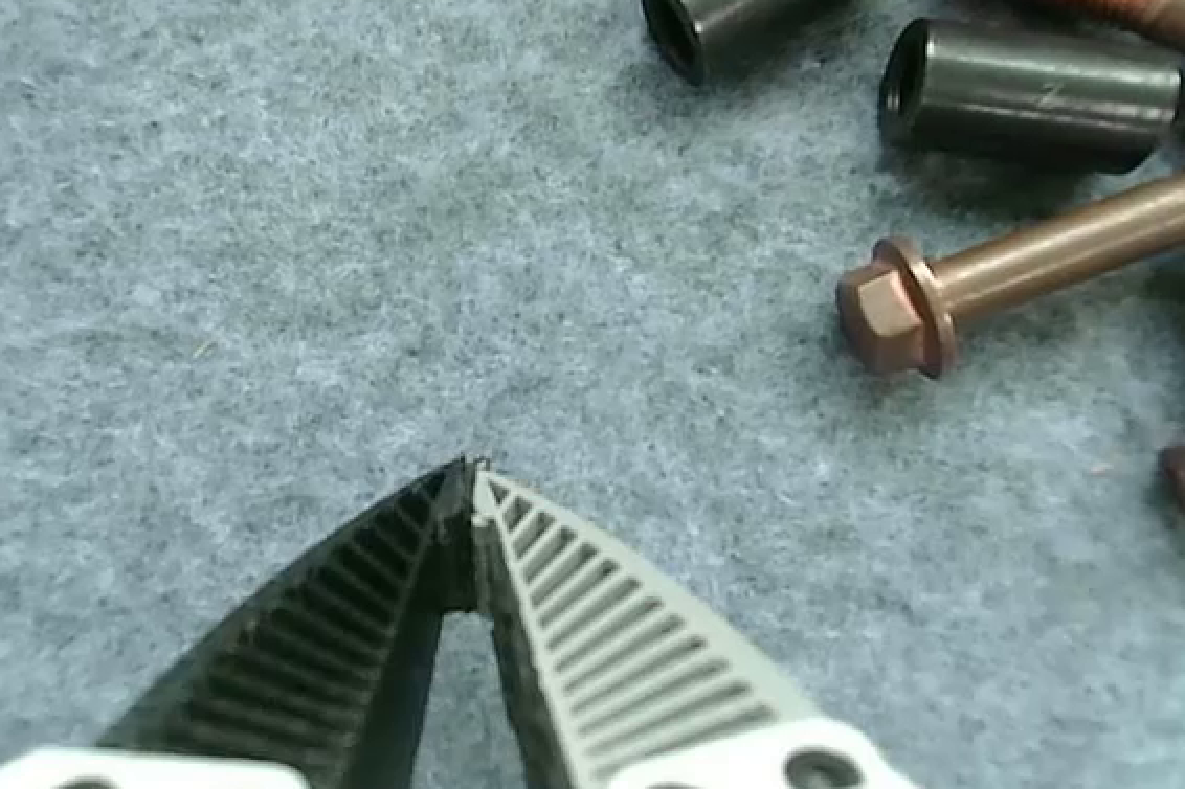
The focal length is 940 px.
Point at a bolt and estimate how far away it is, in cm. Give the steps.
Position in the image: (1010, 273)
Edge pixels: (843, 322), (1160, 252)
Size in the image = sqrt((1160 - 843)**2 + (322 - 252)**2) = 325 px
Physical size ~ 4.2 cm
Distance = focal length * physical size / size in the image = 940 * 4.2 / 325 = 12.1 cm
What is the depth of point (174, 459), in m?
0.139
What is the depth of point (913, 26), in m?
0.133
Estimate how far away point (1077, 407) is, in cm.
13.8
